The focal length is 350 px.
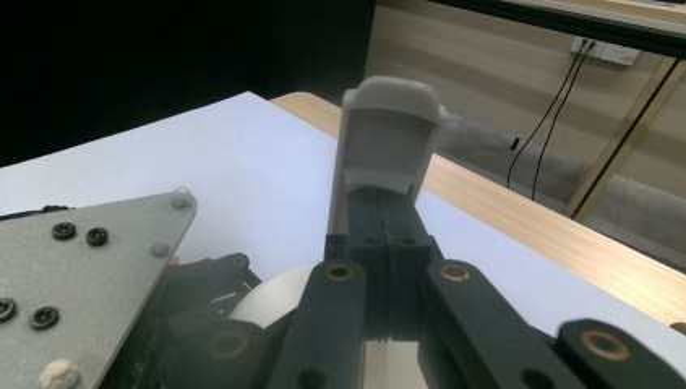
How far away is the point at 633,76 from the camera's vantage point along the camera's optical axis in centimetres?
105.3

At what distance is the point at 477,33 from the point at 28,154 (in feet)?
4.29

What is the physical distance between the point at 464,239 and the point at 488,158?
1.50 meters

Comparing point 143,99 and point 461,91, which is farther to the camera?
point 461,91

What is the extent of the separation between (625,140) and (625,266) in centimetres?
107.1

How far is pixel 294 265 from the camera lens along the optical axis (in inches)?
10.87

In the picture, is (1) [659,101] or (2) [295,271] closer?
(2) [295,271]

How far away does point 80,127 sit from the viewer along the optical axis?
0.67m

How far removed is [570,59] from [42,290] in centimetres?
138.2

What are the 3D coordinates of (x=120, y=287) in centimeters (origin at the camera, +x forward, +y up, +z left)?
(8.2, -2.2, 5.2)

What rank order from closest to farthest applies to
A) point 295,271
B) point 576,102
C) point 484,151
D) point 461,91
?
1. point 295,271
2. point 576,102
3. point 461,91
4. point 484,151

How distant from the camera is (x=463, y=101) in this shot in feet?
4.58

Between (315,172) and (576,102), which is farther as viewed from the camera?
(576,102)

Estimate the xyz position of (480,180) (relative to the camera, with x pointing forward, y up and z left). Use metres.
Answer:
(0.419, 0.016, -0.164)

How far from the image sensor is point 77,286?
0.259 ft

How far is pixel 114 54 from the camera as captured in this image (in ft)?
2.15

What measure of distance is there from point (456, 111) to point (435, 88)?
0.13m

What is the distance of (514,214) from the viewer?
377 millimetres

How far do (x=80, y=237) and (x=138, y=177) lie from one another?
29.3cm

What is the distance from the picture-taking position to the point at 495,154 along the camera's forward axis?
5.538 ft

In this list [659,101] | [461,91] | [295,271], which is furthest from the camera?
[461,91]

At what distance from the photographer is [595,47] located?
1.06 metres

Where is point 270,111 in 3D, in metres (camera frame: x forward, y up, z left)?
(0.471, 0.112, 0.097)
